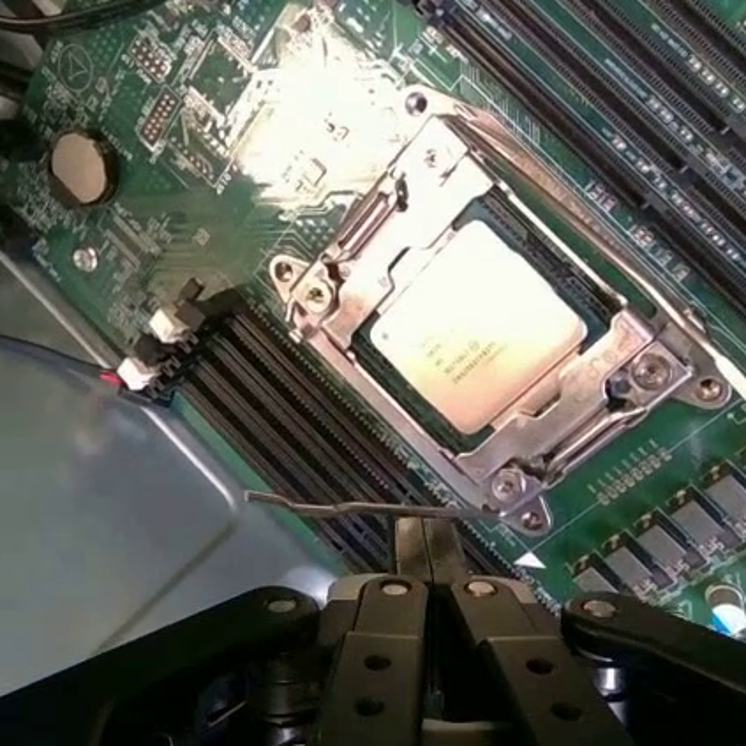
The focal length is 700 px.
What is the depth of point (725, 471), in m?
0.159
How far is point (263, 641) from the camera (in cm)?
9.8
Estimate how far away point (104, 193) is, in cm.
20.0
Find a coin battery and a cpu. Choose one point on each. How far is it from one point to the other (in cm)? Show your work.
Coin battery: at (78, 166), depth ≈ 19.9 cm
Cpu: at (477, 325), depth ≈ 16.6 cm
Gap across the image ≈ 11.9 cm
Depth gap = 19.9 − 16.6 = 3.3 cm
Straight-line distance = √(gap across the image² + depth gap²) = √(11.9² + 3.3²) = 12.3 cm
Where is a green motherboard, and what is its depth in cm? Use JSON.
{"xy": [182, 163], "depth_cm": 19.2}
